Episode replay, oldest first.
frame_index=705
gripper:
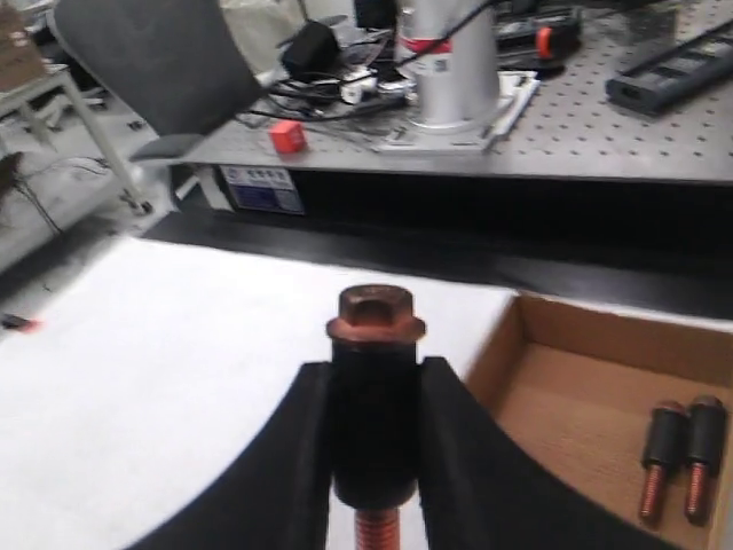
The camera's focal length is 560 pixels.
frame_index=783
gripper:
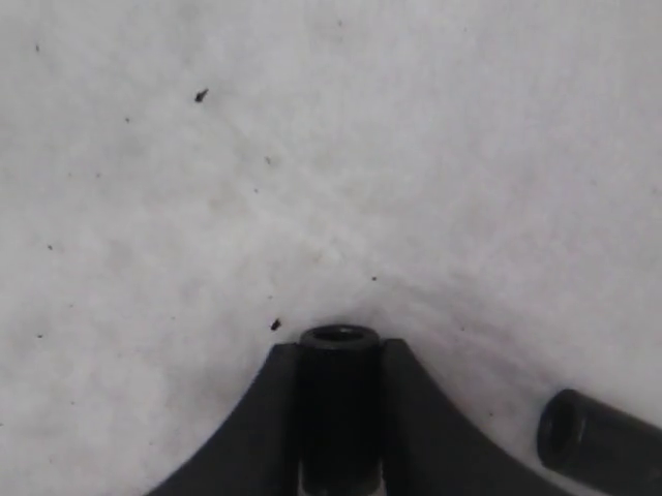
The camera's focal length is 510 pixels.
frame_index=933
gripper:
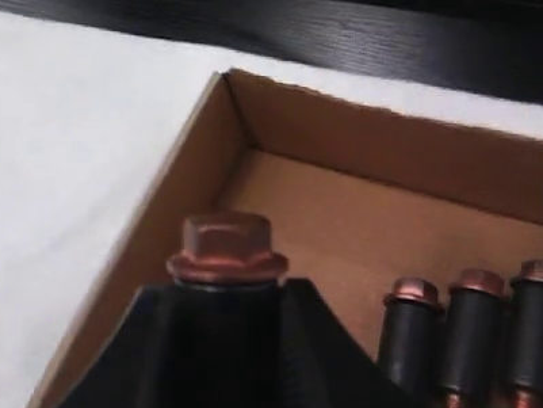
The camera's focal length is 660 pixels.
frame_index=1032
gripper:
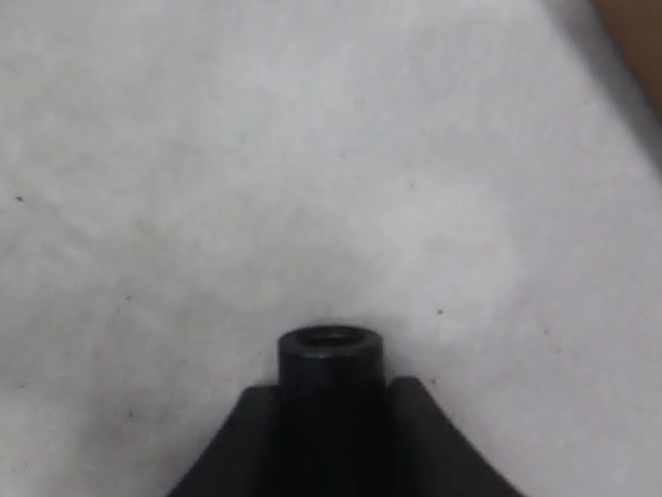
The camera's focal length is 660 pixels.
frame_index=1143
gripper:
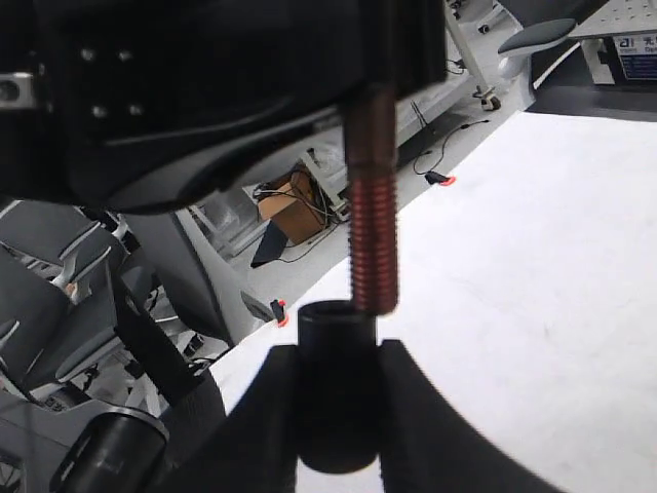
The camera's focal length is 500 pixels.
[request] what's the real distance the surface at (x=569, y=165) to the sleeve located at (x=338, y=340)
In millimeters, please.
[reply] 548 millimetres
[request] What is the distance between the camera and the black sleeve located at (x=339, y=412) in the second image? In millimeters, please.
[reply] 100 millimetres
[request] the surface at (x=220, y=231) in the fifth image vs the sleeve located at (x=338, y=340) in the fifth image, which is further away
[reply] The surface at (x=220, y=231) in the fifth image
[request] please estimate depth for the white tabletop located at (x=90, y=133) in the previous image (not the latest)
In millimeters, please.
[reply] 99 millimetres
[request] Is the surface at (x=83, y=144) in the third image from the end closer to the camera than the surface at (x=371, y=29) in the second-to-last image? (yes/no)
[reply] No
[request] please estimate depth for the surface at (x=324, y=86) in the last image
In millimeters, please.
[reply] 89 millimetres
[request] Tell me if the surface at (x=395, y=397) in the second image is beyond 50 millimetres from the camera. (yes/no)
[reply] Yes
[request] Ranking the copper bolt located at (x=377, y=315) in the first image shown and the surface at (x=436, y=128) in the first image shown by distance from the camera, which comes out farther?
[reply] The surface at (x=436, y=128) in the first image shown
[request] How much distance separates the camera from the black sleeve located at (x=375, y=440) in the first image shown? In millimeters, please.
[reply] 106 millimetres
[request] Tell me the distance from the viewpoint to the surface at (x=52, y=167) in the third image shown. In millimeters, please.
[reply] 343 millimetres
